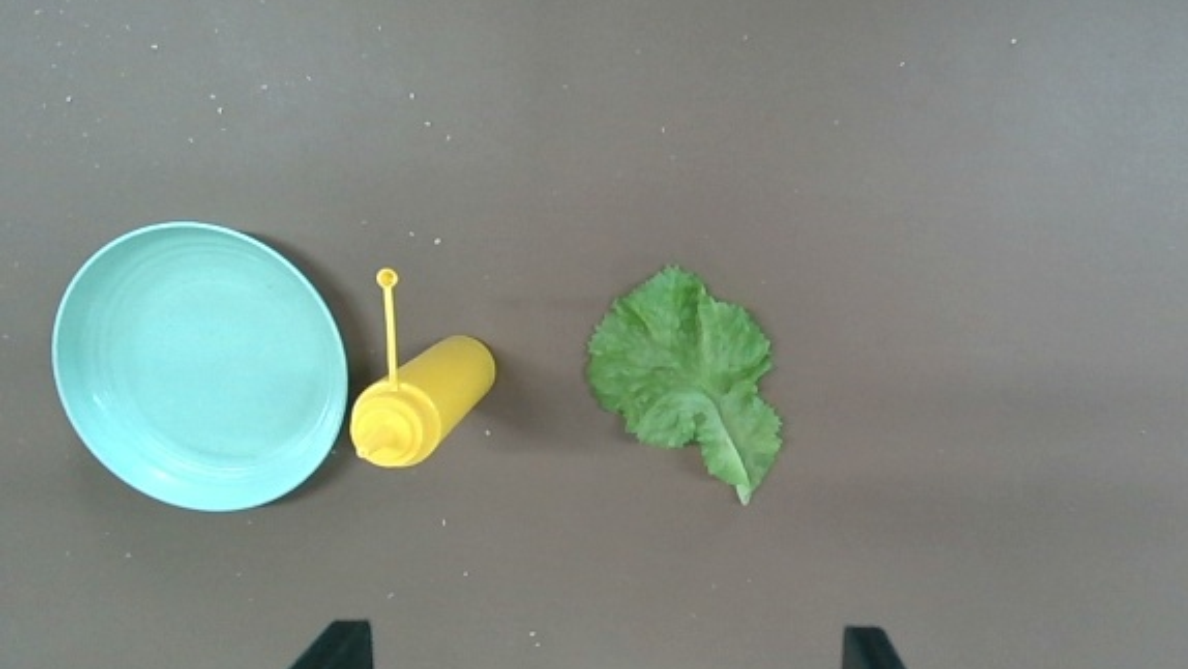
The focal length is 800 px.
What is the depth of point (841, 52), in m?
0.52
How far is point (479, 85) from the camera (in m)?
0.52
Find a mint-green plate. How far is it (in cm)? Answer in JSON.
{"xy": [199, 351], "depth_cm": 55.3}
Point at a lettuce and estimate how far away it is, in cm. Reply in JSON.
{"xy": [677, 359], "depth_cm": 54.7}
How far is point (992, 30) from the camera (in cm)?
51.2
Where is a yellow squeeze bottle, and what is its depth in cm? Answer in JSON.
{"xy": [406, 413], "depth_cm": 41.1}
